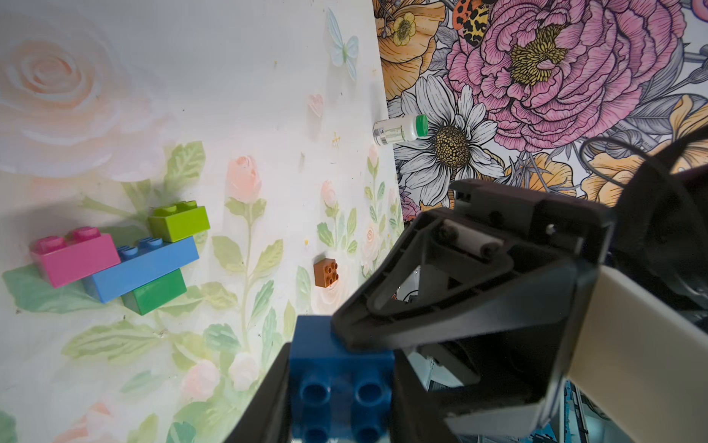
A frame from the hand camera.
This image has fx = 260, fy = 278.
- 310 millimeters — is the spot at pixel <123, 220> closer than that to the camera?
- yes
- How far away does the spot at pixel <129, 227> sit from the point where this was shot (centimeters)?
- That's 19.2 centimeters.
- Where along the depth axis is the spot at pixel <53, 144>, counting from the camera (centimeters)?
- Depth: 15.6 centimeters.
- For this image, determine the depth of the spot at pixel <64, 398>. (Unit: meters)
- I'd estimate 0.165 meters.
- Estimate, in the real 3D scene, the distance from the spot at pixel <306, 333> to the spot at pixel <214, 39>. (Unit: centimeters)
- That's roughly 29.0 centimeters.
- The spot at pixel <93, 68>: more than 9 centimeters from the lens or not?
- yes
